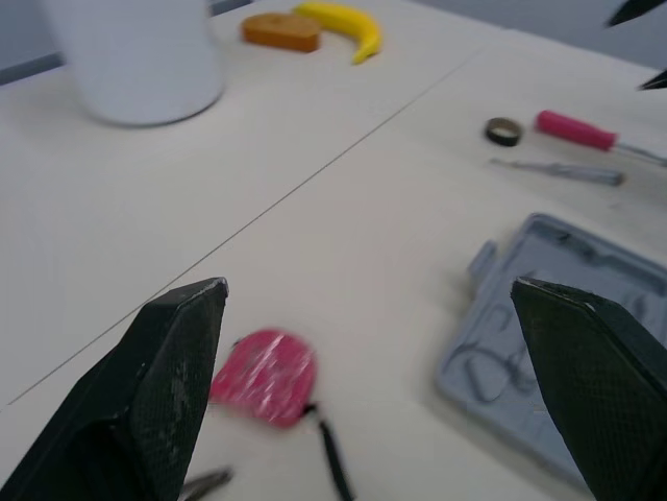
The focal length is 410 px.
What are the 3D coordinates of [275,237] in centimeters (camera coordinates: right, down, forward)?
(-5.4, -1.2, 36.2)

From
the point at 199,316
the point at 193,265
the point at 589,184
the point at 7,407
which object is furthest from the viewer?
the point at 589,184

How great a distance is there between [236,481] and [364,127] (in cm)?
39.4

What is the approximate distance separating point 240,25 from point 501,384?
622mm

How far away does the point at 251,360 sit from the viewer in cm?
26.0

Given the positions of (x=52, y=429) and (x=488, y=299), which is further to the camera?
(x=488, y=299)

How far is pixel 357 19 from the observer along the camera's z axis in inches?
24.56

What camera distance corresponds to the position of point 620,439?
6.4 centimetres

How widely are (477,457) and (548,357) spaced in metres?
0.191

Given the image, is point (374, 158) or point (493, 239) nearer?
point (493, 239)

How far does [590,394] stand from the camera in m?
0.072

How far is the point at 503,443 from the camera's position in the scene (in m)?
0.245

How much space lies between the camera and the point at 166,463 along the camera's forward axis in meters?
0.065

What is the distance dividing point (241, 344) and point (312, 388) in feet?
0.180

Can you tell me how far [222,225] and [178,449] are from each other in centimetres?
31.4

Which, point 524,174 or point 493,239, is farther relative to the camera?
point 524,174

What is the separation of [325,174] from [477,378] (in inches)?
9.90

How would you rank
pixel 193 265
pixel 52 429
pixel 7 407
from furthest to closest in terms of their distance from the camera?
pixel 193 265
pixel 7 407
pixel 52 429

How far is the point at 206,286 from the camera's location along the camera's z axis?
0.089 metres

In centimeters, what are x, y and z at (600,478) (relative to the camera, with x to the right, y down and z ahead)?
(4.5, 3.9, 6.9)

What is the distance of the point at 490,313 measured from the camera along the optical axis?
11.72 inches

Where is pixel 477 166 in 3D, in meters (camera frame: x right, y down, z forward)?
(0.154, -0.093, 0.447)

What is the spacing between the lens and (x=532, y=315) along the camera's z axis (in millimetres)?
92
